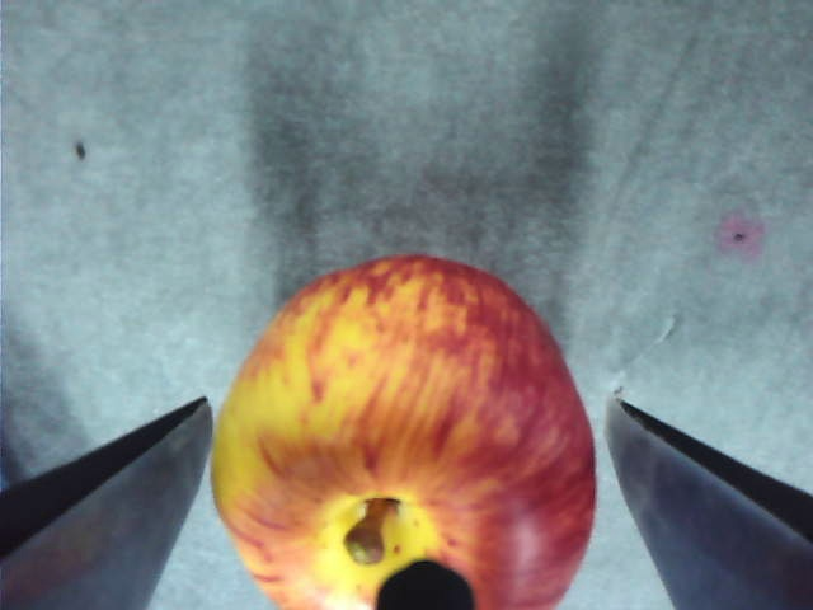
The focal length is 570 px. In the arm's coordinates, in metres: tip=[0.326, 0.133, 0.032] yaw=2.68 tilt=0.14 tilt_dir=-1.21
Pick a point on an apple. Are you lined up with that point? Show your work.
Apple: pixel (402, 422)
Where the gripper would land: (416, 413)
Gap right in the image ≈ 0.002 m
Gap up in the image ≈ 0.021 m
Image right, in the arm's axes = (cos(yaw), sin(yaw)) = (cos(2.68), sin(2.68)) = (-0.895, 0.445)
Image up, in the arm's axes = (-sin(yaw), cos(yaw)) = (-0.445, -0.895)
Move = gap right × image right + gap up × image up = 0.002 × (-0.895, 0.445) + 0.021 × (-0.445, -0.895) = (-0.011, -0.018) m
New position = tip + move = (0.326, 0.133) + (-0.011, -0.018) = (0.315, 0.115) m
Length of the move = √((-0.011)² + (-0.018)²) = 0.021 m
Lined up (within 0.02 m)? 0.021 ≥ 0.02, so no
